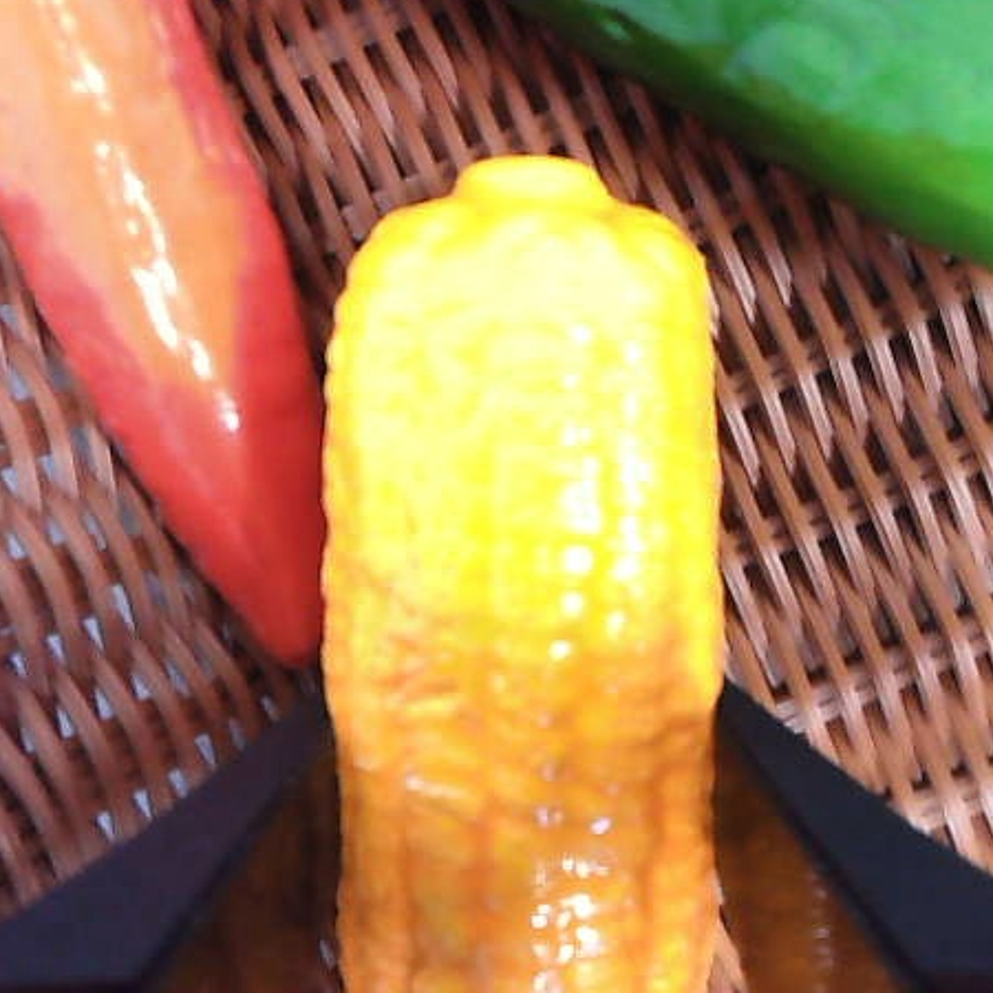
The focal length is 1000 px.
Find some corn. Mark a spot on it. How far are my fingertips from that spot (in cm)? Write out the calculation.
Where the fingertips would meet: at (536, 705), depth ≈ 12.3 cm
Corn: at (524, 599), depth ≈ 9.2 cm
Forward = object depth - fingertip depth = 9.2 - 12.3 = -3.1 cm
Right of the fingertips ≈ -0.1 cm
Down from the fingertips ≈ -1.7 cm
Distance = sqrt(forward^2 + right^2 + down^2) = sqrt((-3.1)^2 + (-0.1)^2 + (-1.7)^2) = 3.5 cm
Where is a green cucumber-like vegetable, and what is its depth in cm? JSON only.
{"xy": [866, 89], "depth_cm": 11.0}
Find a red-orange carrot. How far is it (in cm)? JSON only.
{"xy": [140, 265], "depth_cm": 12.1}
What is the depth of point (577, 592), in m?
0.09
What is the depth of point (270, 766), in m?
0.10
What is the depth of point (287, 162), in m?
0.14
